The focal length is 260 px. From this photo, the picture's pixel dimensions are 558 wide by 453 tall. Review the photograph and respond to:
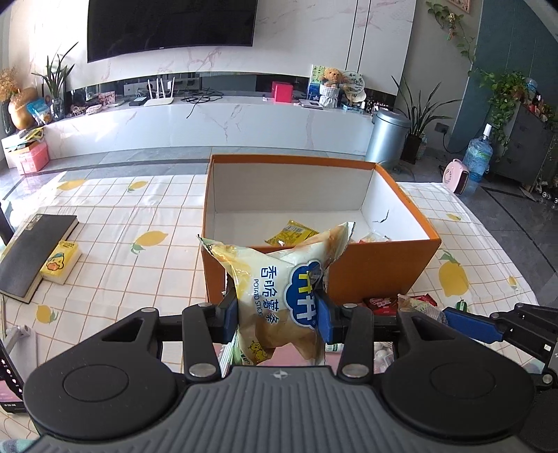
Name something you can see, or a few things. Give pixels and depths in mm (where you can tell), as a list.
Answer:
- yellow pack (60, 258): 301 mm
- red wrapper (380, 301): 331 mm
- yellow packet (291, 233): 422 mm
- black book (34, 251)
- open orange box (380, 268): 301 mm

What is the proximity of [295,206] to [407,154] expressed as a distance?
183.5cm

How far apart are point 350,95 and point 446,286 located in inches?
66.97

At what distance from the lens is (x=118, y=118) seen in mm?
1375

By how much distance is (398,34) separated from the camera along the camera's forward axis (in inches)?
55.06

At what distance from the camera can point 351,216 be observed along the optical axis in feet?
1.628

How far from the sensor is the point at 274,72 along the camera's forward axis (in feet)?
5.183

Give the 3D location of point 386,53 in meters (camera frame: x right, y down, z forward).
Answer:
(0.810, -1.365, 1.515)

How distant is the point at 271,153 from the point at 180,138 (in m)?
0.625

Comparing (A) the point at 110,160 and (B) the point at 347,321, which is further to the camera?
(A) the point at 110,160

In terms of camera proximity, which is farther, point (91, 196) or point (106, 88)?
point (106, 88)

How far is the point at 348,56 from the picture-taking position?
1529 millimetres

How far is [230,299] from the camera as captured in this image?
0.407ft

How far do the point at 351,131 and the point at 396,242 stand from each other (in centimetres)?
164.8

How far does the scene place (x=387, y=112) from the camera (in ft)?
4.983

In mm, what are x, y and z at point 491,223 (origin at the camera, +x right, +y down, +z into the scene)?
(1513, -71, 1410)

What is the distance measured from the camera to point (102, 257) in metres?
0.347

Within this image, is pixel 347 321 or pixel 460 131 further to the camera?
pixel 460 131
